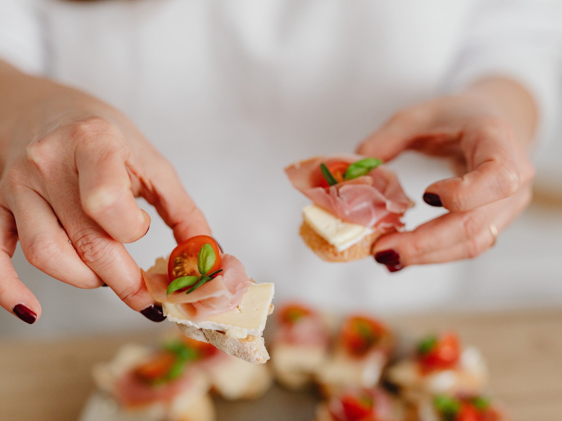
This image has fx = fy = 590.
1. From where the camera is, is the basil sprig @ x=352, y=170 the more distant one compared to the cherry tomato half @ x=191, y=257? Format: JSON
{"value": true}
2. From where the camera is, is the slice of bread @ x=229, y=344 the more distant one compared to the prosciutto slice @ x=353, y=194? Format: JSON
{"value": false}
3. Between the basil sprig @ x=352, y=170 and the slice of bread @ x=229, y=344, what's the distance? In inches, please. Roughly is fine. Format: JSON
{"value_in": 5}
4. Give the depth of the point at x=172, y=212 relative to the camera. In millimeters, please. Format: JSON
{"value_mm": 290}
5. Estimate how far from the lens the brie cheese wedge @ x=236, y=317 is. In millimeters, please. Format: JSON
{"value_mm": 279}
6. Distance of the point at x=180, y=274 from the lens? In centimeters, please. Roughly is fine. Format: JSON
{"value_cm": 27}
